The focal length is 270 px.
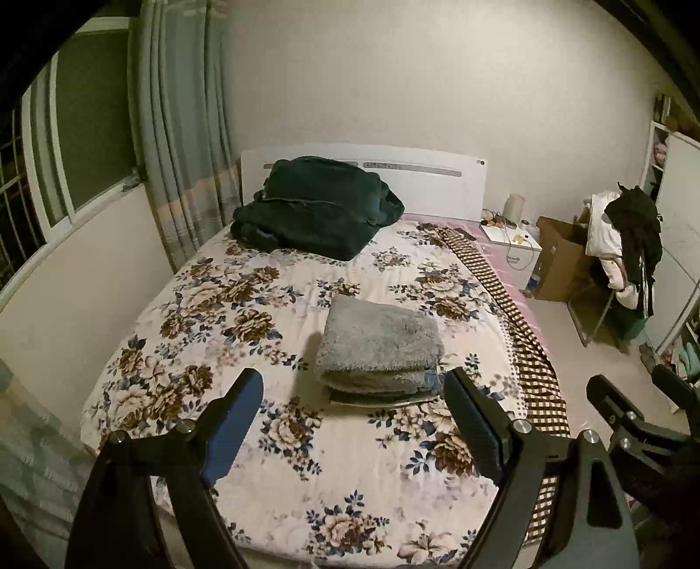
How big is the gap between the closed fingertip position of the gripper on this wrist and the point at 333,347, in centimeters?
49.9

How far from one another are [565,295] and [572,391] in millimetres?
957

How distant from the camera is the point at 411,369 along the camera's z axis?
24.05 inches

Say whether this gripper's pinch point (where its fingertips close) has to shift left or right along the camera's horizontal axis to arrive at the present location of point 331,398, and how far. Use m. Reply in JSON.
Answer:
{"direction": "left", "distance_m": 0.060}

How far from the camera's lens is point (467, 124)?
146.9 centimetres

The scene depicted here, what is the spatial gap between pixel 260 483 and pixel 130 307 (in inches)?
49.22

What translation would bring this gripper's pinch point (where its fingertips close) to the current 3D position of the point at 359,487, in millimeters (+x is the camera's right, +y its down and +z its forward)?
(18, 458, 444)

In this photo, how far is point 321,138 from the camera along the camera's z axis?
5.559 ft

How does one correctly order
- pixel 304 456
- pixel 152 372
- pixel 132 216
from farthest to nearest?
pixel 132 216
pixel 152 372
pixel 304 456

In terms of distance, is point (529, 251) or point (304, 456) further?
point (529, 251)

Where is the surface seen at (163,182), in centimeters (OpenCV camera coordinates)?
(-107.6, -66.1, 113.3)

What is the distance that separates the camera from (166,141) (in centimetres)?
102.8

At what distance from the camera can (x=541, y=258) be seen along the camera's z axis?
179.8 cm

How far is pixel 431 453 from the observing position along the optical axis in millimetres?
637

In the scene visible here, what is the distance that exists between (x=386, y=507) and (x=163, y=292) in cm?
130.5

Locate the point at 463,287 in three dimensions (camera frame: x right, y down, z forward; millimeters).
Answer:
(522, -52, 1192)

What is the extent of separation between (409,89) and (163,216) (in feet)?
5.85

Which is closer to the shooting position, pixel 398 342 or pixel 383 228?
pixel 398 342

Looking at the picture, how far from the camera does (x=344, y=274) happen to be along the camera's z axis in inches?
49.44

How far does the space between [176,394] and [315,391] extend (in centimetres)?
48.9

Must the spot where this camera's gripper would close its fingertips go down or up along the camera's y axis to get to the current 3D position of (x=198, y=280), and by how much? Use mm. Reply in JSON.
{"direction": "up", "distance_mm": 126}

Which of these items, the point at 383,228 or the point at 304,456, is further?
the point at 383,228

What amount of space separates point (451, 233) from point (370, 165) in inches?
29.23

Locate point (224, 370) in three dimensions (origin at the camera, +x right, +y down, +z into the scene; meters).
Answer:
(-0.440, 0.248, 0.823)

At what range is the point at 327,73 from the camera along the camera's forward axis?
1366mm

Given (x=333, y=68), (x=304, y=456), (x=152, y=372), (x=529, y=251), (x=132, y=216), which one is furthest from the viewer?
(x=529, y=251)

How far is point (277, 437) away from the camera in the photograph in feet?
2.20
